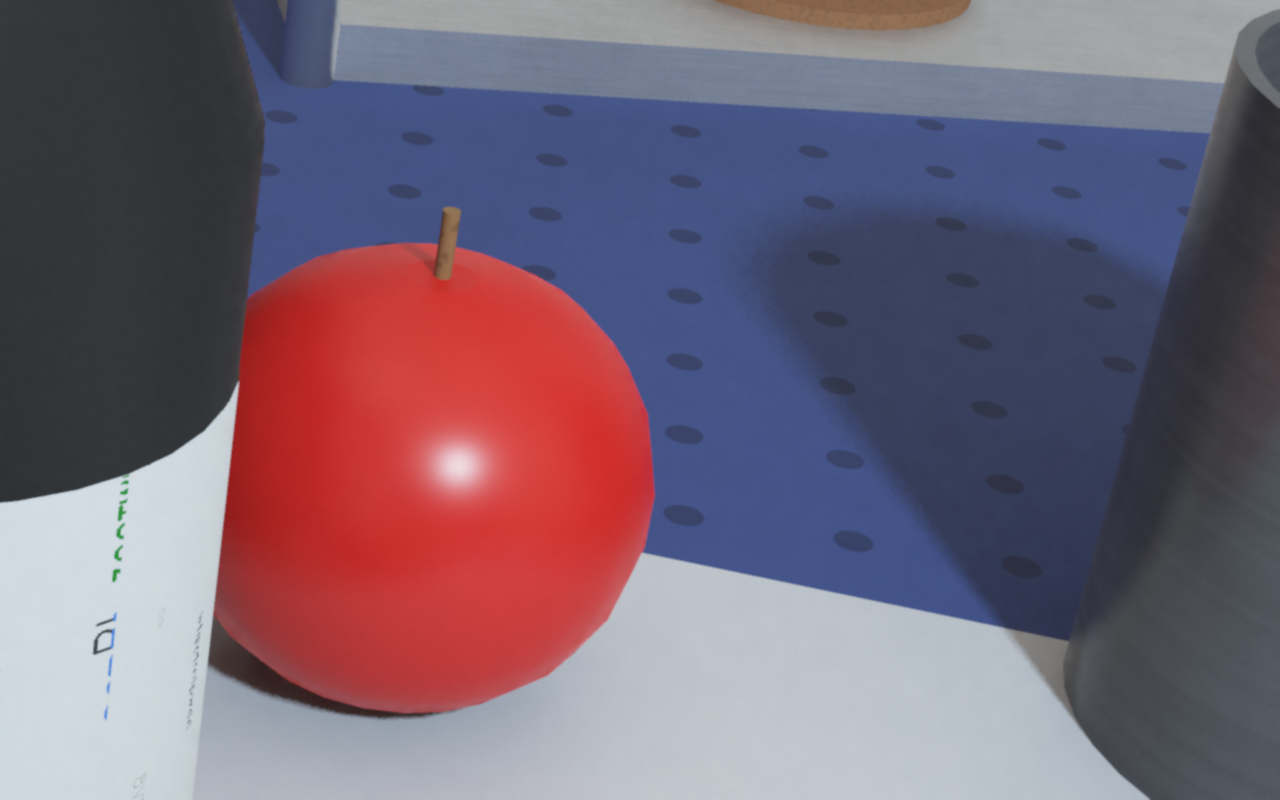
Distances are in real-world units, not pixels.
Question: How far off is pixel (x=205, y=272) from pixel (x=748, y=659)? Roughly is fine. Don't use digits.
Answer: Twenty-two centimetres.

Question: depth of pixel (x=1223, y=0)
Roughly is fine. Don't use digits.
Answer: Seventy-five centimetres.

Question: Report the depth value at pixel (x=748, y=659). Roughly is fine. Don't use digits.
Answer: Forty-four centimetres.

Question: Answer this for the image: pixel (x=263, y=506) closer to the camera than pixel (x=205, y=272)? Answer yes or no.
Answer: No.

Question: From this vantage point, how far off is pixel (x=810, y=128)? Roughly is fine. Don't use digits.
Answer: Sixty-five centimetres.

